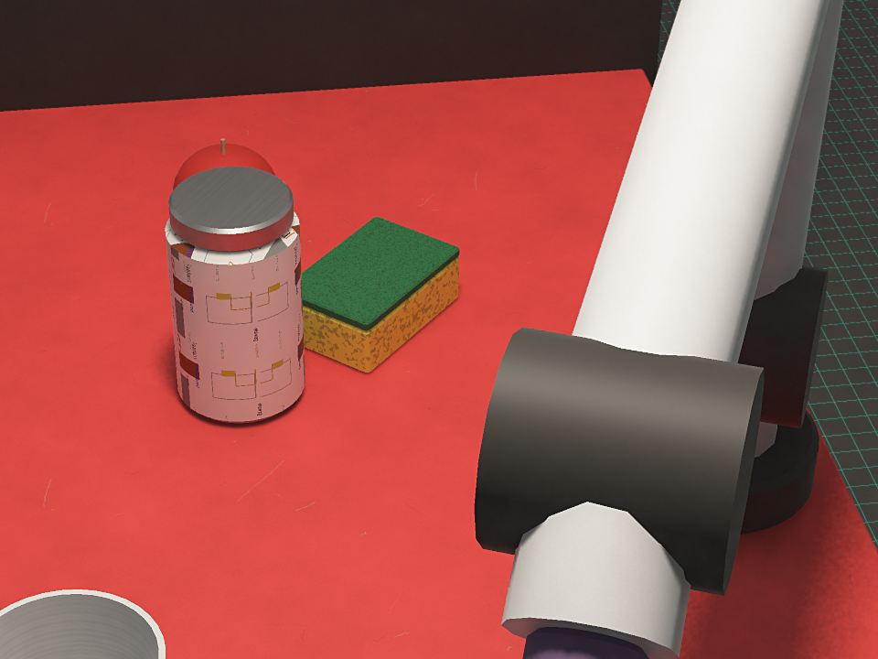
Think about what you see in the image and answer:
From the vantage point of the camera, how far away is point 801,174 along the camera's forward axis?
1.044 m

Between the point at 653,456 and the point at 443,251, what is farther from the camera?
the point at 443,251

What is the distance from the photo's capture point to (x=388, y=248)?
4.157 ft

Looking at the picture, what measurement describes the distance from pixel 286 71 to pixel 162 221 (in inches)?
7.54

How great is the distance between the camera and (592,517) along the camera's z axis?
73.2 centimetres

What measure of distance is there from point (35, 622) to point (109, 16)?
0.625 metres

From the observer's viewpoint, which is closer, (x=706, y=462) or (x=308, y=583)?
(x=706, y=462)

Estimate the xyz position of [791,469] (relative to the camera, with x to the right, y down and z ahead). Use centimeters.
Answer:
(19.0, 7.5, 110.3)

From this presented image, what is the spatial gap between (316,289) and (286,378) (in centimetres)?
7.6

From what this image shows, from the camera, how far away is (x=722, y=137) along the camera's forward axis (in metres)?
0.838

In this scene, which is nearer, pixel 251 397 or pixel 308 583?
pixel 308 583

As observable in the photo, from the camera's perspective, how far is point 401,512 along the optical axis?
112.4 centimetres

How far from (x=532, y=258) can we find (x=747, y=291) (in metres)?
0.521

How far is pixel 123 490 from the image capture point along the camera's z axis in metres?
1.137

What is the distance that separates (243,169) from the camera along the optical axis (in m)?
1.156

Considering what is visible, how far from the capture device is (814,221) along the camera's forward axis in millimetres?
2890

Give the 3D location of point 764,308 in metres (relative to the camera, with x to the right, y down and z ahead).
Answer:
(0.168, -0.011, 1.054)
